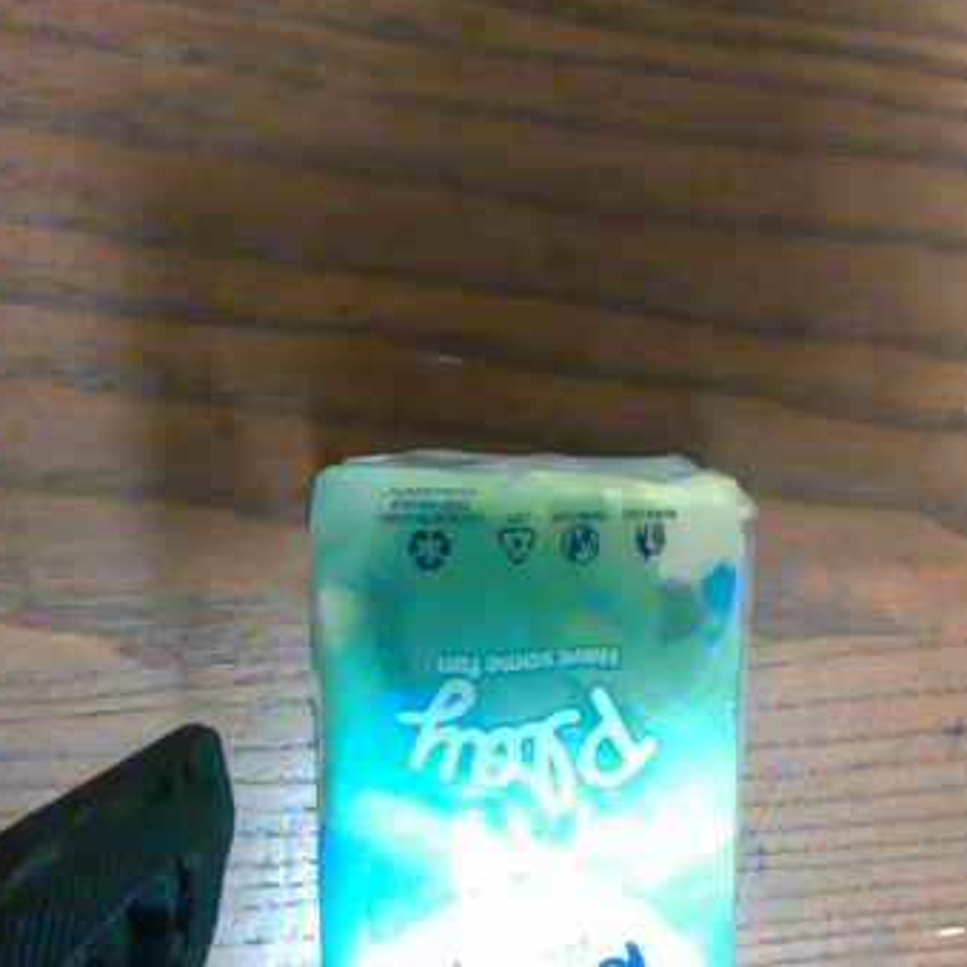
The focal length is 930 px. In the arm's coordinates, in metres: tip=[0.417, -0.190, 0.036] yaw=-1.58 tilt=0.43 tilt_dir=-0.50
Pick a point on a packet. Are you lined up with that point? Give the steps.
Packet: at (531, 580)
Going straight down, the gripper lands at: (577, 742)
Offset right in the picture ~ -0.005 m
Offset up in the picture ~ 0.019 m
Picture right, in the arm's axes = (cos(yaw), sin(yaw)) = (cos(-1.58), sin(-1.58)) = (-0.009, -1.000)
Picture up, in the arm's axes = (-sin(yaw), cos(yaw)) = (1.000, -0.009)
Move = offset right * picture right + offset up * picture up = -0.005 * (-0.009, -1.000) + 0.019 * (1.000, -0.009) = (0.019, 0.005) m
Target = tip + move = (0.417, -0.190) + (0.019, 0.005) = (0.436, -0.185) m
Length of the move = sqrt(0.019**2 + 0.005**2) = 0.01965 m
Lined up (within 0.02 m)? 0.01965 < 0.02, so yes
